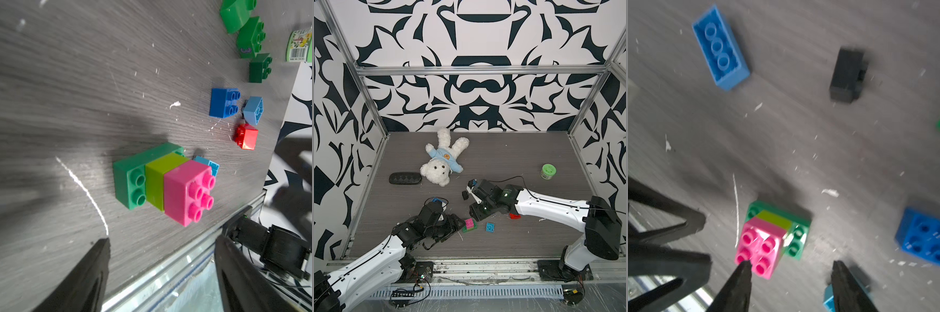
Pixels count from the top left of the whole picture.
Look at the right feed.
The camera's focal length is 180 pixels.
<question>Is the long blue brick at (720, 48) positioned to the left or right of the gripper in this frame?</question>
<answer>Looks like left.</answer>
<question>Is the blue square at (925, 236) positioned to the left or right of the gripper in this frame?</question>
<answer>Looks like right.</answer>
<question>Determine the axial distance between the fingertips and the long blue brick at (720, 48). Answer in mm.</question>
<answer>The long blue brick at (720, 48): 151 mm.</answer>
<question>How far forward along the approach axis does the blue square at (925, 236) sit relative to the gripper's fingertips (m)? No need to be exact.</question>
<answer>0.04 m.</answer>
